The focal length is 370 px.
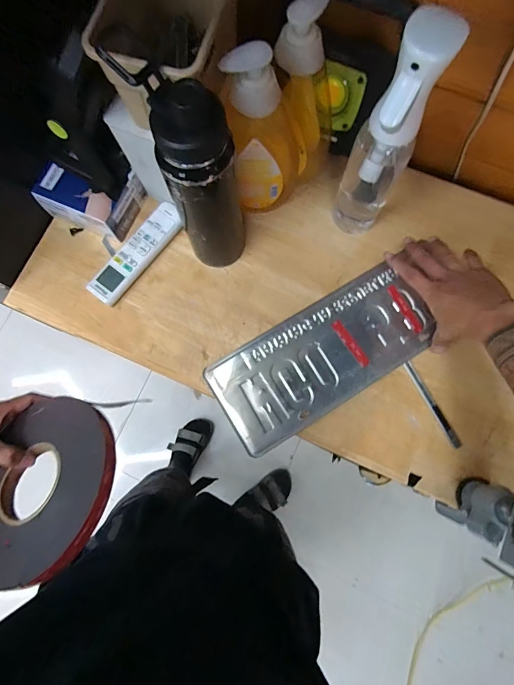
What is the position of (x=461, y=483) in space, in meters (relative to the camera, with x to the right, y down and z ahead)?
(0.270, 0.187, 0.487)

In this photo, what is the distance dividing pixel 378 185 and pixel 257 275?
0.666 feet

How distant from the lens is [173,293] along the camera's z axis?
21.50 inches

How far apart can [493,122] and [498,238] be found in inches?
7.44

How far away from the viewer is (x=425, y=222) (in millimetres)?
574

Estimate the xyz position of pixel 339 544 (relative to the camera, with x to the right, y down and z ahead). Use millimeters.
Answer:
(282, 690, 1261)

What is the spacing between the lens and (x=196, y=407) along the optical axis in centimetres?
131.7

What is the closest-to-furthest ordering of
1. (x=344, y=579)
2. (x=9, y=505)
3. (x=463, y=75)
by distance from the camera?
1. (x=9, y=505)
2. (x=463, y=75)
3. (x=344, y=579)

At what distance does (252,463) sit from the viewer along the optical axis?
1296mm

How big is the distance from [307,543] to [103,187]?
126.6 centimetres

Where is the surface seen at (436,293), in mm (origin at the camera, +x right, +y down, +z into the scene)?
(218, -60, 447)

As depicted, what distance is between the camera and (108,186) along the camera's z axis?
1.701 ft

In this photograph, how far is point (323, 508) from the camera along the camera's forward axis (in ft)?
4.25

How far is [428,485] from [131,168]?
1.958 ft

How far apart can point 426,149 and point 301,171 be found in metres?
0.23

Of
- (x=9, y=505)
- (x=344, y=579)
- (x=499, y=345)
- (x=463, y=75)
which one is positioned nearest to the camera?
(x=499, y=345)

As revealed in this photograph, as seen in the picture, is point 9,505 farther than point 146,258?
No

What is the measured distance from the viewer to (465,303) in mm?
413

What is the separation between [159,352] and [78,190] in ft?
0.84

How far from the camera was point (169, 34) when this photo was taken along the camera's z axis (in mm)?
424

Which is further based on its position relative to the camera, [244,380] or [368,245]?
[368,245]

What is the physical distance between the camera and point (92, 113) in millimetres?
435

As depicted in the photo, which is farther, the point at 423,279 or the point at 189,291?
the point at 189,291
